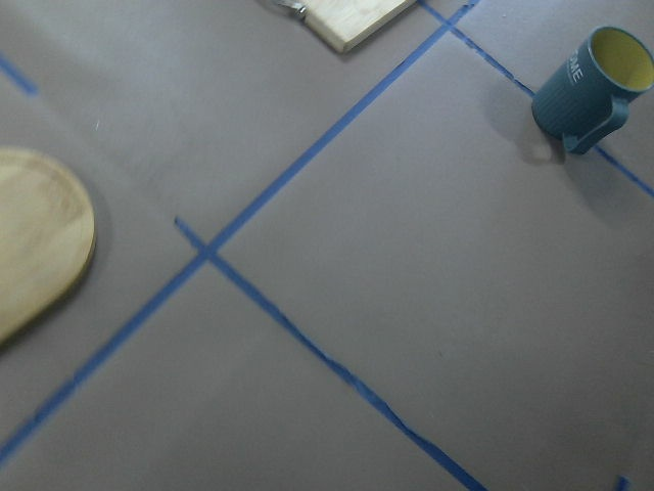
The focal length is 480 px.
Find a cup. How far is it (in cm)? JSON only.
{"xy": [579, 104], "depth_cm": 46.0}
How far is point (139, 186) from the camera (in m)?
0.417
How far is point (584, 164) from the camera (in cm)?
48.9
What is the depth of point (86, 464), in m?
0.321
